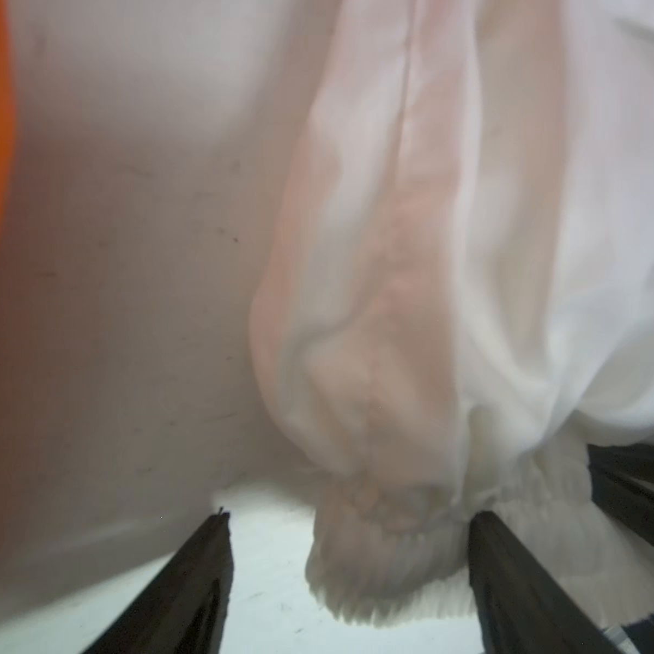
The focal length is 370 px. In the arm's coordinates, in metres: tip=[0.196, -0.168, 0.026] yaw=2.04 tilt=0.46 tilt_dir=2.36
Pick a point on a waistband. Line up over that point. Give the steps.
Waistband: at (380, 543)
Going straight down, the gripper lands at: (356, 529)
Offset right in the picture ~ 0.002 m
Offset up in the picture ~ 0.004 m
Picture right, in the arm's axes = (cos(yaw), sin(yaw)) = (cos(2.04), sin(2.04)) = (-0.452, 0.892)
Picture up, in the arm's axes = (-sin(yaw), cos(yaw)) = (-0.892, -0.452)
Move = offset right * picture right + offset up * picture up = 0.002 * (-0.452, 0.892) + 0.004 * (-0.892, -0.452) = (-0.004, 0.000) m
Target = tip + move = (0.196, -0.168) + (-0.004, 0.000) = (0.192, -0.168) m
Distance to move = sqrt((-0.004)**2 + 0.000**2) = 0.004 m
Lined up before moving (within 0.02 m)? 0.004 < 0.02, so yes
